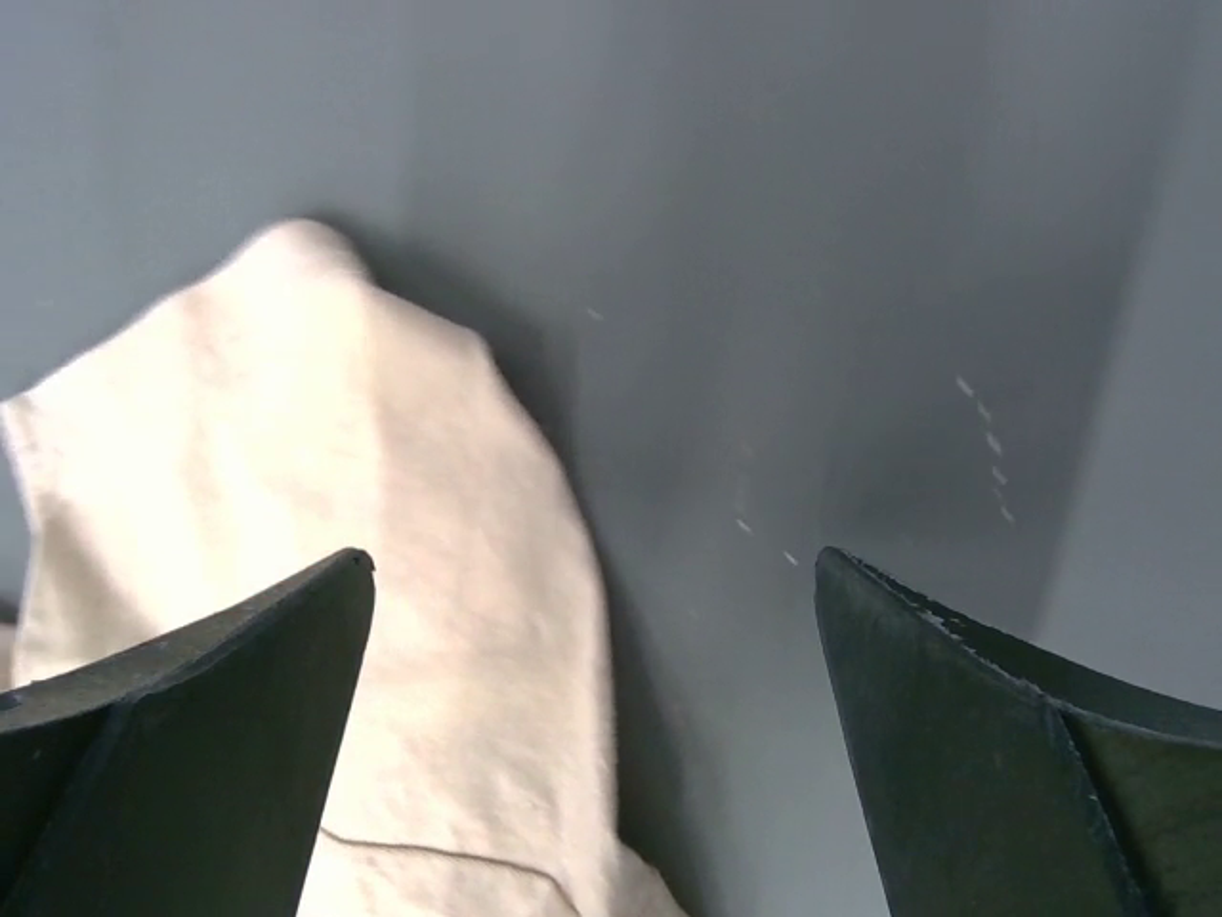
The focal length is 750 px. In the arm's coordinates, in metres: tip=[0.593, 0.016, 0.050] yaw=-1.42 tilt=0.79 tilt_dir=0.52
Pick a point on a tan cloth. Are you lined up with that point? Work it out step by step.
Tan cloth: at (281, 415)
Going straight down, the gripper lands at: (627, 540)
Error right in the picture ≈ -0.095 m
Error up in the picture ≈ 0.025 m
Picture right, in the arm's axes = (cos(yaw), sin(yaw)) = (cos(-1.42), sin(-1.42)) = (0.150, -0.989)
Picture up, in the arm's axes = (-sin(yaw), cos(yaw)) = (0.989, 0.150)
Move = error right · picture right + error up · picture up = -0.095 · (0.150, -0.989) + 0.025 · (0.989, 0.150) = (0.010, 0.098) m
Goal = tip + move = (0.593, 0.016) + (0.010, 0.098) = (0.603, 0.114) m
Distance to move = √(0.010² + 0.098²) = 0.099 m
Lined up (within 0.02 m)? 0.099 ≥ 0.02, so no
